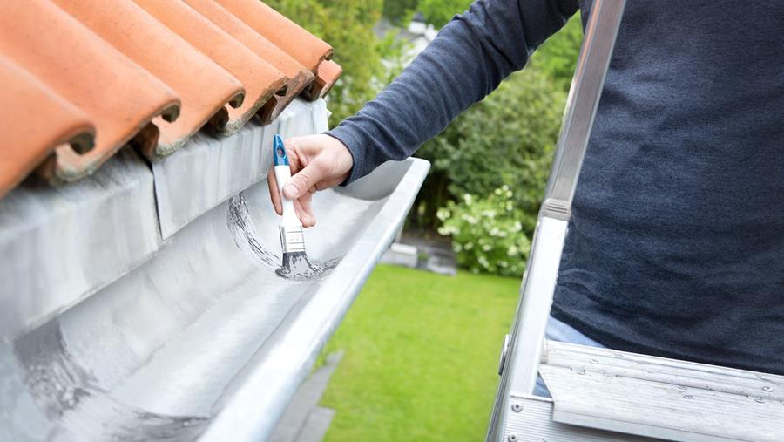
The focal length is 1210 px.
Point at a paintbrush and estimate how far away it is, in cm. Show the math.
Location: (290, 222)
Opposite edges: (276, 135), (299, 278)
Size in the image = √((299 − 276)² + (278 − 135)²) = 145 px
Physical size ≈ 19.5 cm
Depth = focal length × physical size ÷ size in the image = 1210 × 19.5 ÷ 145 = 162.7 cm
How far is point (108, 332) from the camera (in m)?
1.29
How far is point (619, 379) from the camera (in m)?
1.38
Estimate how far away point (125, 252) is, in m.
1.24
